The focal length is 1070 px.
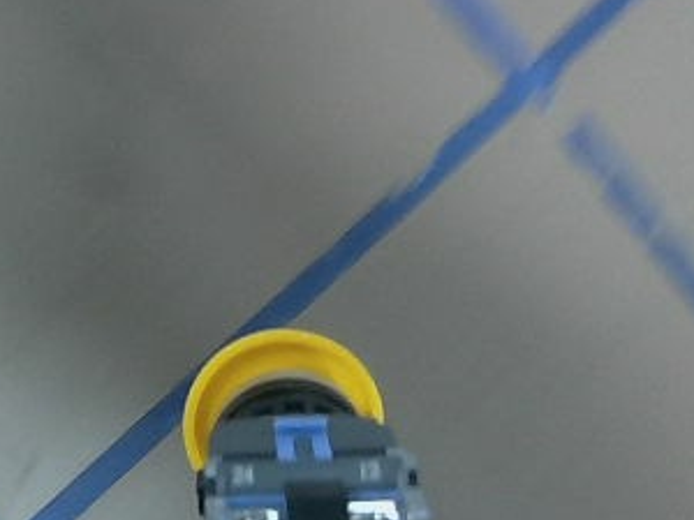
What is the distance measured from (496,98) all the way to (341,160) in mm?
60

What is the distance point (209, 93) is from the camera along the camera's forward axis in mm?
360

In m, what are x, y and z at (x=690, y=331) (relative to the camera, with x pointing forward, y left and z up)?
(0.391, -0.120, -0.025)

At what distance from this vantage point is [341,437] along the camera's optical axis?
165 millimetres

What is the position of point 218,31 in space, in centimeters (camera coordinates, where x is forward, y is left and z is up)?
(36.1, 4.4, 7.8)

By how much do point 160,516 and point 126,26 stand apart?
165 mm

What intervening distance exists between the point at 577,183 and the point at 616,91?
0.120ft

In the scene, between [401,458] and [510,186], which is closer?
[401,458]

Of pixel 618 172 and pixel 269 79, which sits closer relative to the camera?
pixel 269 79

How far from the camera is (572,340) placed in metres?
0.382

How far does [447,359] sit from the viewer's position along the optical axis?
0.372 metres

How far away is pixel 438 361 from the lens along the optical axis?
1.219 feet

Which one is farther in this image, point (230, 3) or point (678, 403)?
point (678, 403)

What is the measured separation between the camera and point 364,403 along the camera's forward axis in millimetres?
199

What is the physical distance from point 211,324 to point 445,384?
82 mm

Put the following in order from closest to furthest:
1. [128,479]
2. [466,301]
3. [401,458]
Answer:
[401,458] → [128,479] → [466,301]

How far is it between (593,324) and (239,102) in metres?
0.145

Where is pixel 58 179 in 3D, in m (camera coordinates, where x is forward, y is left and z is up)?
(0.349, 0.096, 0.027)

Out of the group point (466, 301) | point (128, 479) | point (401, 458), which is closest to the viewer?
point (401, 458)

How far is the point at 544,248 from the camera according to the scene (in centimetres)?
38.2

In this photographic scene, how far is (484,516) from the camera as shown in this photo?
37.2 centimetres

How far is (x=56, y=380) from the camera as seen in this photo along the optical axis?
1.136ft
